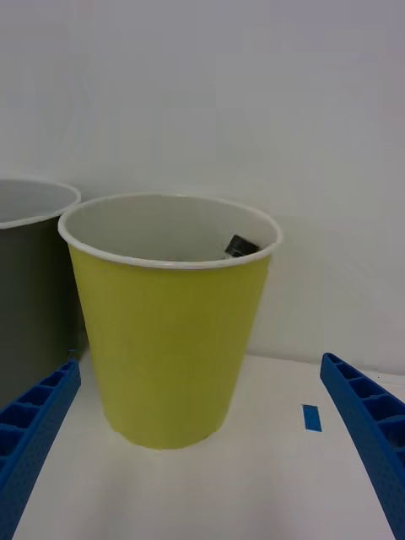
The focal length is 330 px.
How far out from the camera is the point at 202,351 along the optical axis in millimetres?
285

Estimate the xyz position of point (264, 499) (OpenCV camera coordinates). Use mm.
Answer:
(62, 216, 311)

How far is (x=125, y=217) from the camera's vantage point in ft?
1.268

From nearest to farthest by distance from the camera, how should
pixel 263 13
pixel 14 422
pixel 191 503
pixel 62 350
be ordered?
pixel 14 422
pixel 191 503
pixel 263 13
pixel 62 350

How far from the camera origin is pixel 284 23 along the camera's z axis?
330 millimetres

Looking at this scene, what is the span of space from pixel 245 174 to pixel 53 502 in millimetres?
387

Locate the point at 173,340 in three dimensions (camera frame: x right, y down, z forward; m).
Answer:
(-0.021, 0.055, 0.270)

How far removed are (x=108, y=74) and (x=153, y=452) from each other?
0.414 m

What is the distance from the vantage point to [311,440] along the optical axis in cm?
37.4

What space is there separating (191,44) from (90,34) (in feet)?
0.359

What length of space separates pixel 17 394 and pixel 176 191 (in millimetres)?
298

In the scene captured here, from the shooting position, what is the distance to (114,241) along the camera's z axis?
384 mm

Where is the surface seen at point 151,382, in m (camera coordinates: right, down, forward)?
(-0.043, 0.099, 0.298)

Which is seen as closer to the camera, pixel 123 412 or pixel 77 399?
pixel 123 412

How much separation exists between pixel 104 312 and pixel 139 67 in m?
0.273

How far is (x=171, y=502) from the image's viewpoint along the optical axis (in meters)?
0.302

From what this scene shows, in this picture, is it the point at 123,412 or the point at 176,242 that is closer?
the point at 123,412

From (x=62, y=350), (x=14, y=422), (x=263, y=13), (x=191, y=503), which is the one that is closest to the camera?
(x=14, y=422)

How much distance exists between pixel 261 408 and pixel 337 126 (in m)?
0.341

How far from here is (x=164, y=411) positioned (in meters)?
0.319

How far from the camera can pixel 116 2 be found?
0.338 meters

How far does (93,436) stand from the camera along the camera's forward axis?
0.357 m

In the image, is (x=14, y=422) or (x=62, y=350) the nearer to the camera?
(x=14, y=422)
